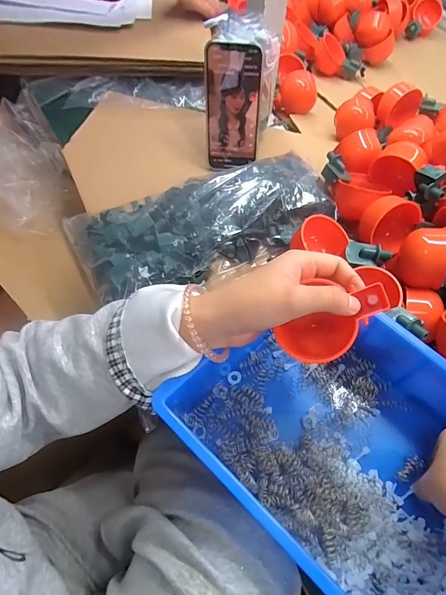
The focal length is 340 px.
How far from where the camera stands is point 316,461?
29.3cm

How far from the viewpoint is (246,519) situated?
0.266 metres

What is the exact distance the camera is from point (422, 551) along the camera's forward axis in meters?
0.256

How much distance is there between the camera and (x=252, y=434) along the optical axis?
0.309 metres

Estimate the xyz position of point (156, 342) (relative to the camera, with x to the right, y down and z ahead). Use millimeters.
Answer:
(-49, 35, 254)

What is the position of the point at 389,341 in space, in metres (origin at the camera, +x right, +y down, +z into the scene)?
(0.160, 0.044, 0.309)

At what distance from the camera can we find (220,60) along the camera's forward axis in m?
0.453

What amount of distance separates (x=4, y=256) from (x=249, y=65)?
44.3cm

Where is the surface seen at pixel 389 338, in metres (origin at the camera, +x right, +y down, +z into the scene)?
(0.158, 0.040, 0.307)

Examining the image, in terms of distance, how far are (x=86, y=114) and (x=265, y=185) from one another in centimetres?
37.8

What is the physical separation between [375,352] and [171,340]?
21.0cm

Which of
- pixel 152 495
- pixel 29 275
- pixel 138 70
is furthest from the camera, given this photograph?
pixel 138 70

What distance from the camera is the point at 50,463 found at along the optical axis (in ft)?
1.957

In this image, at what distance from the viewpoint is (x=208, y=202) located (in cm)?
39.8

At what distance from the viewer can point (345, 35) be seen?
0.734m

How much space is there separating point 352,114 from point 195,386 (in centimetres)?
49.8

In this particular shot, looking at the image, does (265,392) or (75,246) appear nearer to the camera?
(265,392)

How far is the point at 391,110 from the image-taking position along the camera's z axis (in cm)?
54.8

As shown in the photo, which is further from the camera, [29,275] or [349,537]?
[29,275]

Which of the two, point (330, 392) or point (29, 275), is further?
point (29, 275)

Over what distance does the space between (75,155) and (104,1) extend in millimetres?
405

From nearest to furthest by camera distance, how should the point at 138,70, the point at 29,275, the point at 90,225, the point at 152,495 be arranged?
the point at 152,495, the point at 90,225, the point at 29,275, the point at 138,70

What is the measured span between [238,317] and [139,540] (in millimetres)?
233
